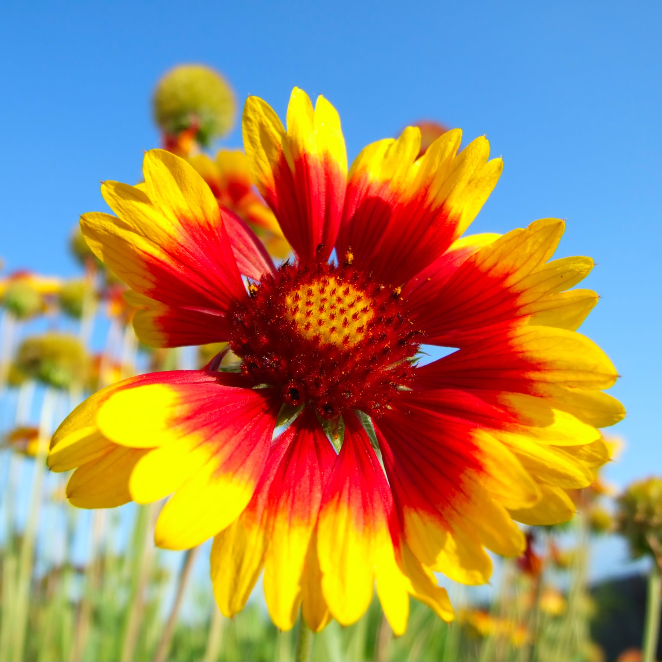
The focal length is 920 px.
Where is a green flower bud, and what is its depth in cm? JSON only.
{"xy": [194, 102], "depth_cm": 27.4}
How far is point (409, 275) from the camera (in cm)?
13.0
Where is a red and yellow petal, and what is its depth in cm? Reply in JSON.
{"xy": [176, 446], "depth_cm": 10.2}
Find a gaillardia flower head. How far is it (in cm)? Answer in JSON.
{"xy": [343, 374], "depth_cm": 11.6}
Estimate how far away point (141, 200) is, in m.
0.113
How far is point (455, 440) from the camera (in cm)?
10.8
